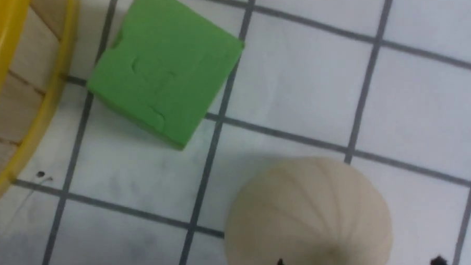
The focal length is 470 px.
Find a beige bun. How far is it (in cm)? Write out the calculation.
Location: (308, 223)
Opposite edges: (229, 211), (387, 260)
Span in pixels = sqrt((387 - 229)^2 + (260 - 211)^2) = 165 px
True span: about 5.1 cm
Distance from the camera = focal length * true span / span in pixels = 470 * 5.1 / 165 = 14.5 cm
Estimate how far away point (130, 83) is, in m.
0.141
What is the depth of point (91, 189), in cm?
17.5
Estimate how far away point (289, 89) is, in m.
0.175
